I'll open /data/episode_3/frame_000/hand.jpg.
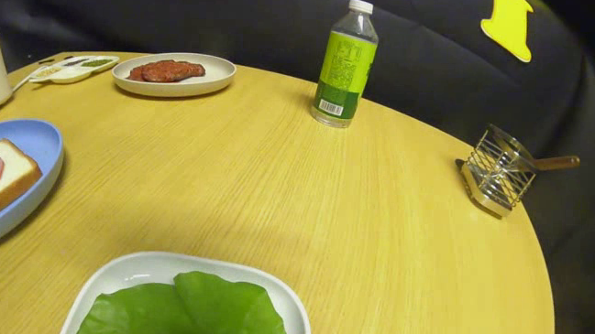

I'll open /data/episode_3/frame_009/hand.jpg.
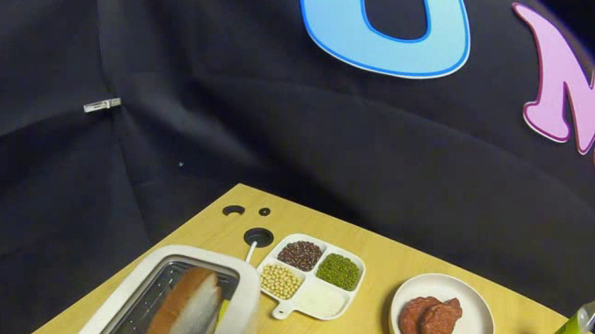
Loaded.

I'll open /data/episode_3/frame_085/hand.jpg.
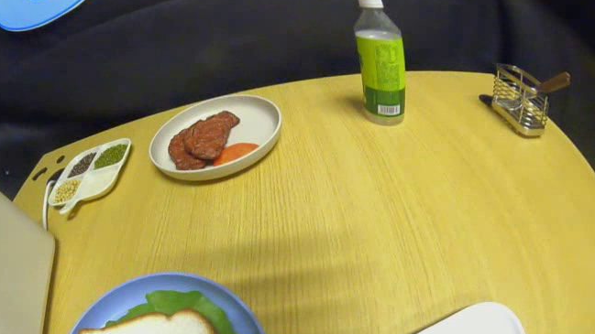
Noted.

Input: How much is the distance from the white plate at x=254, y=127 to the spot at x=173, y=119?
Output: approx 14.2 cm
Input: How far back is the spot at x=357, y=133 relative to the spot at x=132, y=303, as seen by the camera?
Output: About 19.9 cm further away.
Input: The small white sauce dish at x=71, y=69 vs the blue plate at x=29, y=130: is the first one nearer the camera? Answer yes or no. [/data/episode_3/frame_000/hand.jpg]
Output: No.
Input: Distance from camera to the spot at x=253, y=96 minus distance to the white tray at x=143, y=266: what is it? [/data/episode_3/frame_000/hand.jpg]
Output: Approximately 28.8 cm.
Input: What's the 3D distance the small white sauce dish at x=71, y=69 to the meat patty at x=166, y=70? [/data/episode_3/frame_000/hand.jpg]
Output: Somewhere around 22.1 cm.
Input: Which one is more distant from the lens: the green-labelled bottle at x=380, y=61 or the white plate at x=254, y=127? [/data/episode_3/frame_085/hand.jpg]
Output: I think the white plate.
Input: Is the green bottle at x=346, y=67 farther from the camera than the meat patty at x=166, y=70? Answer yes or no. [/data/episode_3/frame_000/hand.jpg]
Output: No.
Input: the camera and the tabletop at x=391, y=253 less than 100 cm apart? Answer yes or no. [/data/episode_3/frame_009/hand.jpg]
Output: Yes.
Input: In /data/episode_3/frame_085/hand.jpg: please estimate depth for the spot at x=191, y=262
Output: The spot at x=191, y=262 sits about 27.2 cm away.
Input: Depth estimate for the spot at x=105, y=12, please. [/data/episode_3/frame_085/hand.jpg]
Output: Roughly 43.2 cm from the viewpoint.
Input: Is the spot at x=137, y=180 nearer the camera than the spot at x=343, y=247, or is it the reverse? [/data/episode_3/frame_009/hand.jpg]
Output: The spot at x=343, y=247 is nearer.
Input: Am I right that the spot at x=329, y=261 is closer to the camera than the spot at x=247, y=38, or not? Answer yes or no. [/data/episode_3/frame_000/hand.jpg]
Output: Yes.
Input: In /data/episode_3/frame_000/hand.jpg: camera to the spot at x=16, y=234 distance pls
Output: About 15.0 cm.
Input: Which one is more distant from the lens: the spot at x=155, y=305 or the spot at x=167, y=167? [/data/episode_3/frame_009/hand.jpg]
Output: The spot at x=167, y=167 is further away.
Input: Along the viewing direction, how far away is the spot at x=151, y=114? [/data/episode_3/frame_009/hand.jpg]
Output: Around 74.5 cm.
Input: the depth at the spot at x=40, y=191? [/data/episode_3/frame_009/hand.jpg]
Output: Its depth is about 52.4 cm.
